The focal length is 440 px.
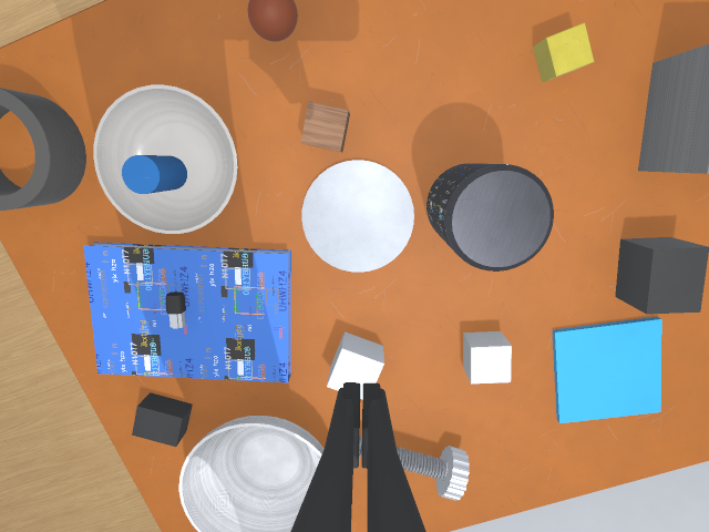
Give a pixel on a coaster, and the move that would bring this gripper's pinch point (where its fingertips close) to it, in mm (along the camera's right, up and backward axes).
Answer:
(358, 216), offset (1, 91, -257)

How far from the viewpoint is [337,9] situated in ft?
1.218

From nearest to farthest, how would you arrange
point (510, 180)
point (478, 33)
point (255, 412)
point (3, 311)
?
point (510, 180), point (478, 33), point (255, 412), point (3, 311)

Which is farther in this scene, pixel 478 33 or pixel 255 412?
pixel 255 412

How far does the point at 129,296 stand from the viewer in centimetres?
42.0

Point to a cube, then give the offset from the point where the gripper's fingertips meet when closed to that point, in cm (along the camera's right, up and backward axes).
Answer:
(356, 362), offset (-0.1, -4.3, -25.1)

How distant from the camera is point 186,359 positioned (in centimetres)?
43.3

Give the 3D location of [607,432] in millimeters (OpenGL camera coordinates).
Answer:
(262, -173, -455)

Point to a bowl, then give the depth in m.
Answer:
[170, 135], 0.396 m

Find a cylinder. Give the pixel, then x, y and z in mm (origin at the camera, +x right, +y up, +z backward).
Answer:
(153, 173), at (-160, 74, -350)

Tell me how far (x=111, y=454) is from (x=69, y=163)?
1279mm

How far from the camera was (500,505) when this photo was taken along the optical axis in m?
0.480

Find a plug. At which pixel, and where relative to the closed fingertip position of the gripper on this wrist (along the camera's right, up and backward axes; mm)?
(176, 309), offset (-166, 5, -255)

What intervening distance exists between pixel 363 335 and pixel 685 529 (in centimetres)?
48.9

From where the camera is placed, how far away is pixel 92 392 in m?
0.464

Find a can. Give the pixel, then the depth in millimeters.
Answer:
(491, 214), 298 millimeters

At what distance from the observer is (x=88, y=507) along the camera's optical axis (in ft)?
4.596

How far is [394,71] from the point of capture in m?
0.381

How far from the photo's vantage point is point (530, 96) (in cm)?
38.2

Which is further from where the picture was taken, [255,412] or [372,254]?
[255,412]

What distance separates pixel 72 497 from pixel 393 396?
4.771 ft

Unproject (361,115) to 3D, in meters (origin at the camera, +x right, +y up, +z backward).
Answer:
(0.006, 0.133, -0.391)

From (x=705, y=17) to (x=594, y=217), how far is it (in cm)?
18.0
